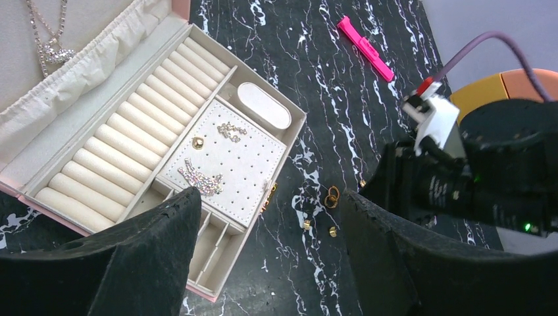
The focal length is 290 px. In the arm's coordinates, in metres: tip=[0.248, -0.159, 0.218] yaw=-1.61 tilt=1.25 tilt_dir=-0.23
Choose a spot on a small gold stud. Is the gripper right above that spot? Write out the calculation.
Small gold stud: at (197, 142)
Spot straight below the gripper: (182, 227)
Offset right in the picture ~ -0.010 m (measured parallel to the ground, though from here the point appears right of the landing spot)
Offset up in the picture ~ 0.074 m
Picture right, in the arm's axes = (cos(yaw), sin(yaw)) = (cos(-1.61), sin(-1.61)) = (-0.039, -0.999)
Picture up, in the arm's axes = (-sin(yaw), cos(yaw)) = (0.999, -0.039)
Move = offset right * picture right + offset up * picture up = -0.010 * (-0.039, -0.999) + 0.074 * (0.999, -0.039) = (0.074, 0.007) m
New position = tip + move = (0.248, -0.159) + (0.074, 0.007) = (0.322, -0.152) m
Length of the move = sqrt(0.074**2 + 0.007**2) = 0.074 m
Lined up (within 0.02 m)? 0.074 >= 0.02, so no
